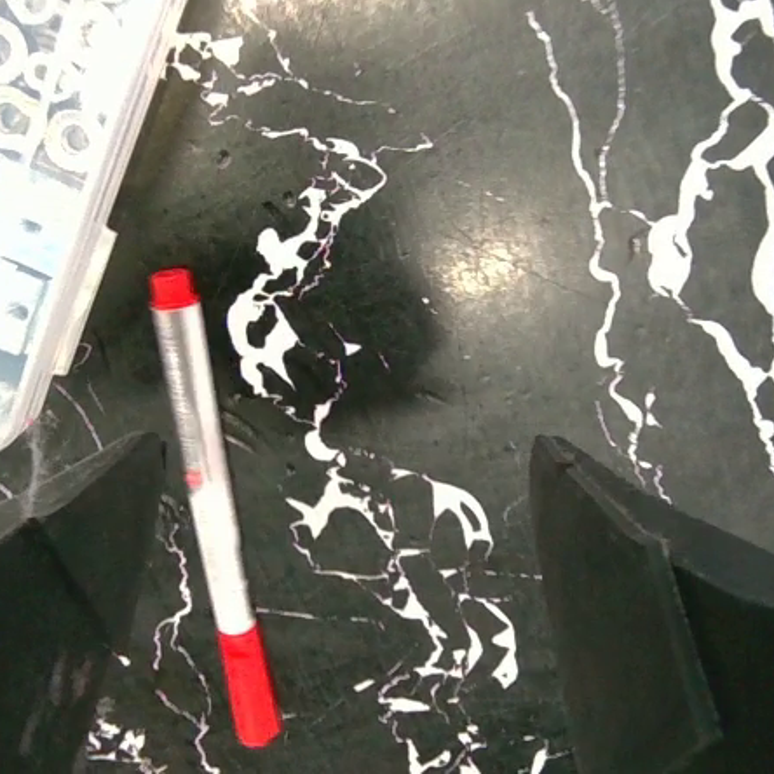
**Is the gripper's aim off the red-ended marker by no more than 0.02 m?
[A] No [B] Yes**
[A]

**From the tips of the fingers, how far forward along the approach axis is the red-ended marker?
[A] 0.089 m [B] 0.020 m [C] 0.042 m [D] 0.189 m**
[C]

